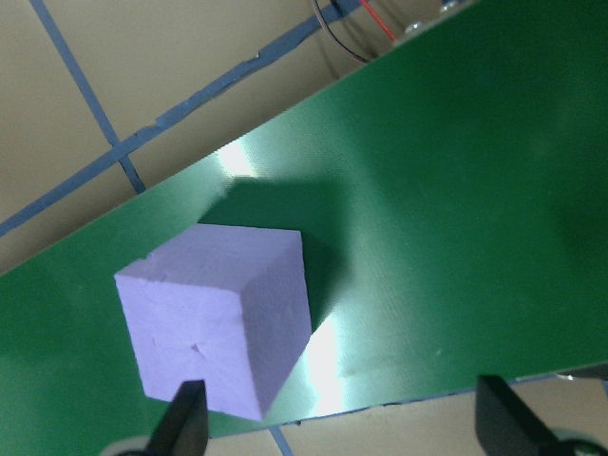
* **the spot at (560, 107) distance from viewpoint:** 0.157 m
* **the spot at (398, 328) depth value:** 0.208 m
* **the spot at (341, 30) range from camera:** 0.244 m
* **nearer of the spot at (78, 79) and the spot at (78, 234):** The spot at (78, 234)
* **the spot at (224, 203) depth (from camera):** 0.223 m
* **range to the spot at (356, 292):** 0.210 m
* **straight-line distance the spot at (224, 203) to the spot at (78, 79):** 0.177 m
